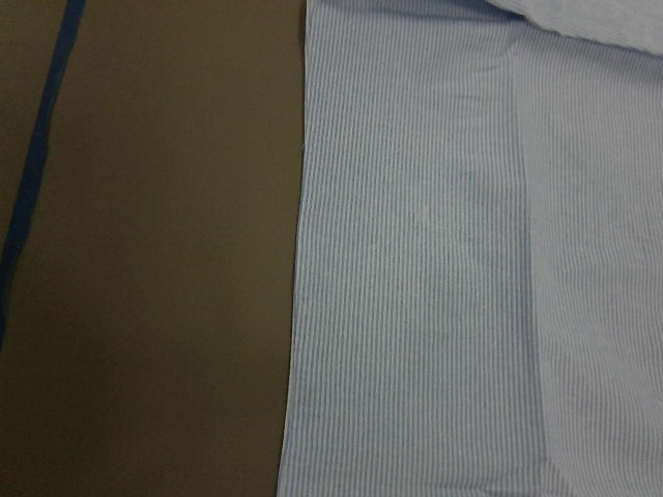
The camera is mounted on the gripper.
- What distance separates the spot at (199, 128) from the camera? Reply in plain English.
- The range from the camera to the spot at (199, 128) is 266 millimetres.
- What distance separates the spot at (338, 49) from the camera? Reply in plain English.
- The range from the camera to the spot at (338, 49) is 291 millimetres.
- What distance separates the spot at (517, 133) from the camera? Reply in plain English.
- The range from the camera to the spot at (517, 133) is 290 millimetres.
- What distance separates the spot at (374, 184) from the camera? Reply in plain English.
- The range from the camera to the spot at (374, 184) is 271 millimetres.
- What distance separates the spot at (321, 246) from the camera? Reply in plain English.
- The range from the camera to the spot at (321, 246) is 258 millimetres.
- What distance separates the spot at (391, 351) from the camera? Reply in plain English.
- The range from the camera to the spot at (391, 351) is 249 millimetres.
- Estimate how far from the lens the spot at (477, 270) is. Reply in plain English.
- The spot at (477, 270) has a depth from the camera of 267 millimetres.
